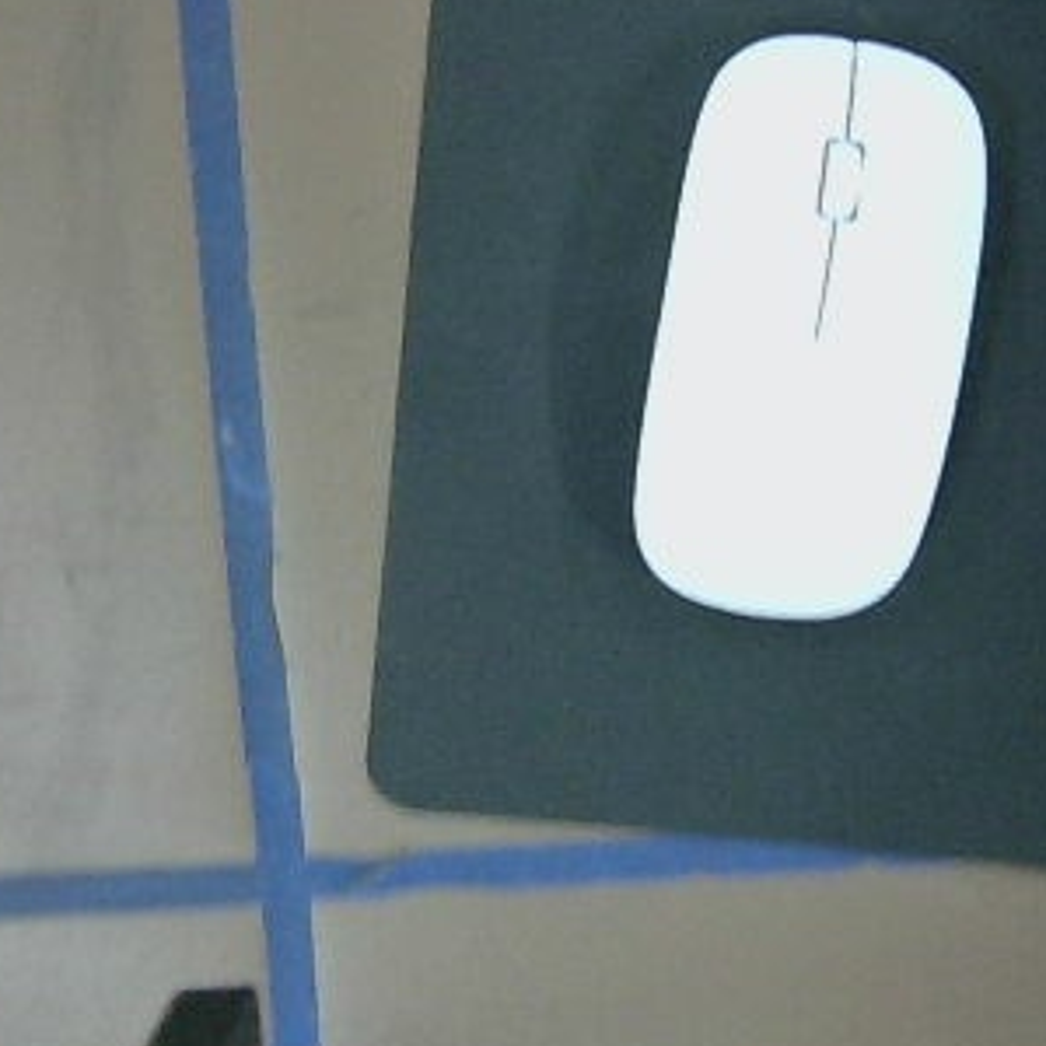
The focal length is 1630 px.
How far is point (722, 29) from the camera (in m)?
0.32
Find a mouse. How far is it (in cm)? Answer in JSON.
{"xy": [820, 376], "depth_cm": 30.8}
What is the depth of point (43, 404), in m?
0.32
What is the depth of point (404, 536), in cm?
33.0
